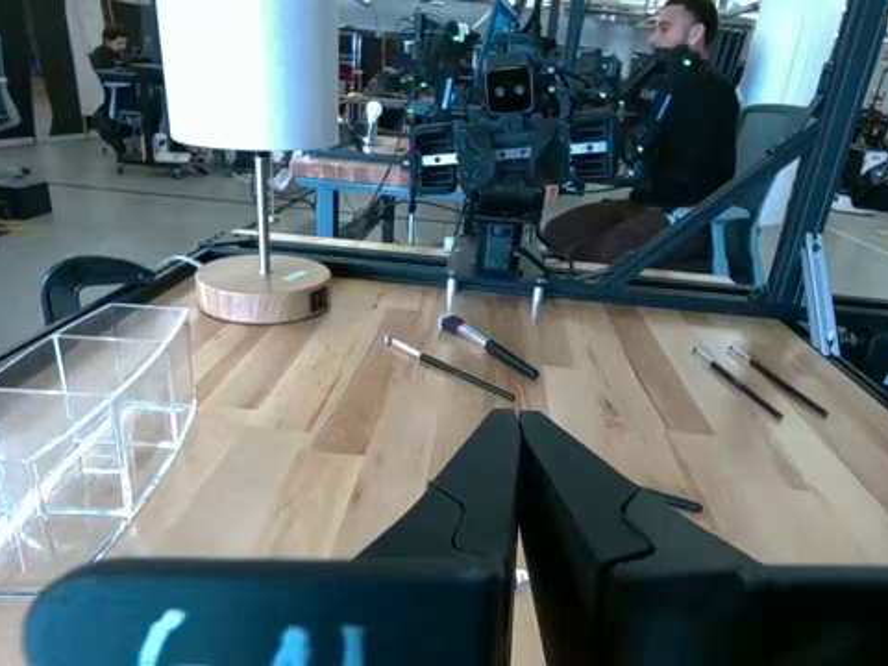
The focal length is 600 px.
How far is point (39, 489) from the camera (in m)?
0.34
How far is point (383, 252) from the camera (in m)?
0.82
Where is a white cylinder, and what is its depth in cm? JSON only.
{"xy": [250, 49], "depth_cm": 50.9}
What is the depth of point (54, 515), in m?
0.33
